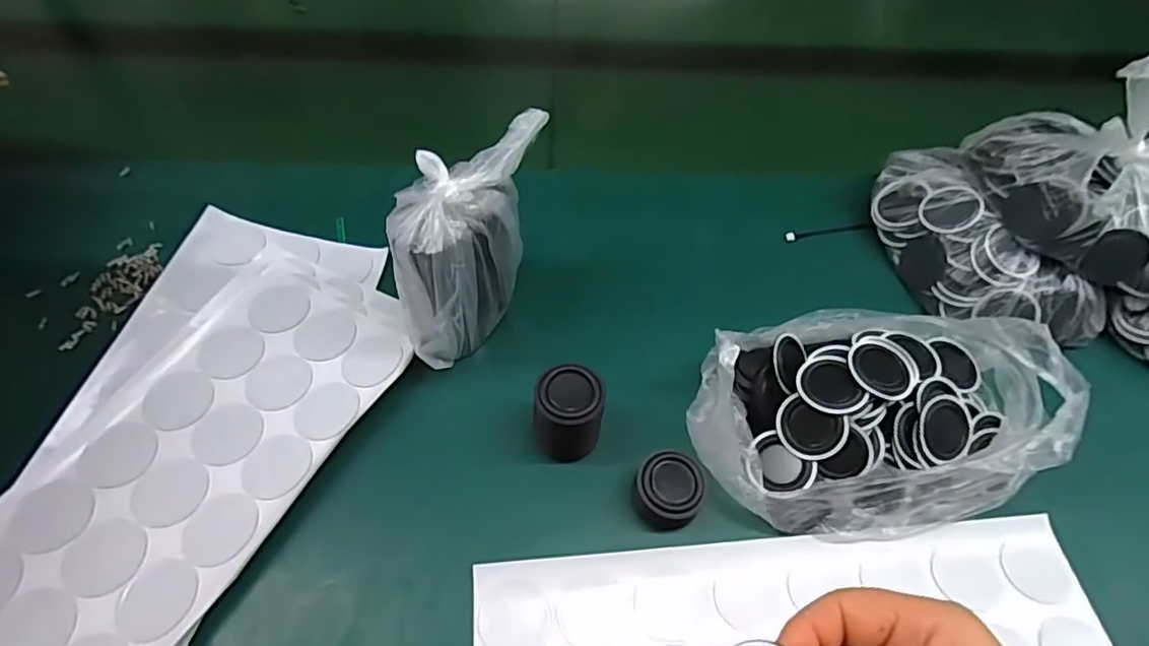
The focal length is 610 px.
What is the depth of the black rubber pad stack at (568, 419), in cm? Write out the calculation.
Endpoints: (570, 363), (570, 462)
Actual size ≈ 5.8 cm
Size in pixels = 462 - 363 = 99 px
Depth = focal length * actual size / size in pixels = 610 * 5.8 / 99 = 35.7 cm
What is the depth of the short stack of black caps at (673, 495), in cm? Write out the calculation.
Endpoints: (668, 449), (668, 530)
Actual size ≈ 4.6 cm
Size in pixels = 530 - 449 = 81 px
Depth = focal length * actual size / size in pixels = 610 * 4.6 / 81 = 34.6 cm
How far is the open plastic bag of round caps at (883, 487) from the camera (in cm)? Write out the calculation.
Endpoints: (687, 418), (1086, 418)
Actual size ≈ 23.3 cm
Size in pixels = 1086 - 687 = 399 px
Depth = focal length * actual size / size in pixels = 610 * 23.3 / 399 = 35.6 cm
